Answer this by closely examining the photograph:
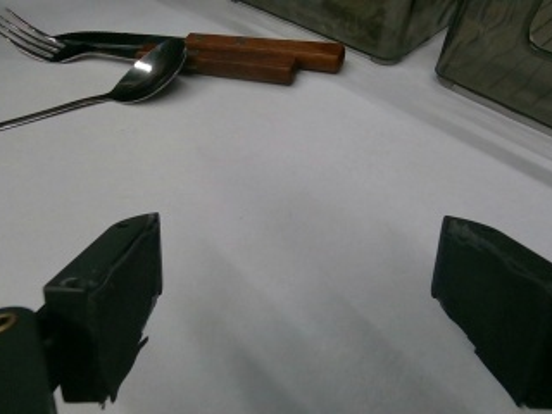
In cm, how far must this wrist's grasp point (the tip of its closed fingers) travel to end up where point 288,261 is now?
2.8

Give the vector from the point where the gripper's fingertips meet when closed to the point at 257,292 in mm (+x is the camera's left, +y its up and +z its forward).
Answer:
(10, -23, 18)

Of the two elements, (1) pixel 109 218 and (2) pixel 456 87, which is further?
(2) pixel 456 87

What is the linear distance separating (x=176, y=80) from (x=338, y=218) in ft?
0.431

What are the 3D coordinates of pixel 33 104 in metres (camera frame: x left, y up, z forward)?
(0.139, 0.059, 0.208)

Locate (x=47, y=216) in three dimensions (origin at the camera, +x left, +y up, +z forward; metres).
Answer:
(0.098, -0.004, 0.156)

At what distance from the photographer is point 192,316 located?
126 mm

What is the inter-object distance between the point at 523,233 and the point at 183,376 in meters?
0.129

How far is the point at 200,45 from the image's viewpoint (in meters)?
0.220

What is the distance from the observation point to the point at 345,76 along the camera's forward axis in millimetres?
209

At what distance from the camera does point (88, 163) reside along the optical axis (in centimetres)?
17.5

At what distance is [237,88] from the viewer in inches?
8.15

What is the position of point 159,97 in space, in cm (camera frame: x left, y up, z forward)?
(6.5, 6.1, 20.5)

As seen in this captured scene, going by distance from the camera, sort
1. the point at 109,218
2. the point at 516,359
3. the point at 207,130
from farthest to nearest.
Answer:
1. the point at 207,130
2. the point at 109,218
3. the point at 516,359

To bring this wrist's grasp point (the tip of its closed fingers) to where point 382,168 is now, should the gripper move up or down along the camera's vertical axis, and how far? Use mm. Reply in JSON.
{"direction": "up", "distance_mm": 23}

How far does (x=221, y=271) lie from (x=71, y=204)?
0.078m

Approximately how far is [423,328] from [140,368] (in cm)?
9.0

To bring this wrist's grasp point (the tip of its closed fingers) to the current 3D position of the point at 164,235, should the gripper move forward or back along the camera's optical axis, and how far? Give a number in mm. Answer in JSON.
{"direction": "forward", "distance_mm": 35}

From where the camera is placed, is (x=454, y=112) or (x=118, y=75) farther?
(x=118, y=75)

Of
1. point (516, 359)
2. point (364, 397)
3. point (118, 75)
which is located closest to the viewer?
point (516, 359)

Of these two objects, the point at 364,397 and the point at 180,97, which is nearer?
the point at 364,397

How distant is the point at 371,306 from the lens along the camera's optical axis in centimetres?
12.6

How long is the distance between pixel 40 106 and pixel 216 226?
5.56 inches

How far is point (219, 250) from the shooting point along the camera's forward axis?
0.464 feet

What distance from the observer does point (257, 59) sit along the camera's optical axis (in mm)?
207

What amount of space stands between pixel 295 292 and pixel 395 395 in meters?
0.043

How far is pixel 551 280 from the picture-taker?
0.220 feet
